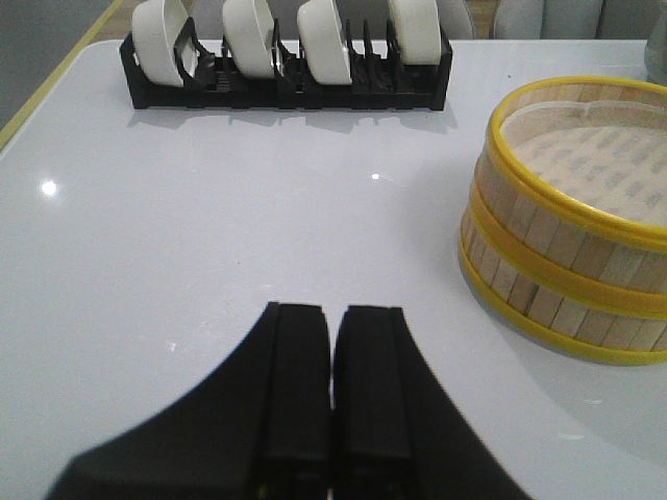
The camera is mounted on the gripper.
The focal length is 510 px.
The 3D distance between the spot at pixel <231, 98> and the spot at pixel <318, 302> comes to 34.7 centimeters.
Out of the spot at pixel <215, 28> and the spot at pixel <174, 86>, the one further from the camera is the spot at pixel <215, 28>.
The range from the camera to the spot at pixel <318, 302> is 43.1 centimeters.
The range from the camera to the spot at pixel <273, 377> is 8.5 centimeters.
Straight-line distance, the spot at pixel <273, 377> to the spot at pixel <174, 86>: 63.4 centimeters.
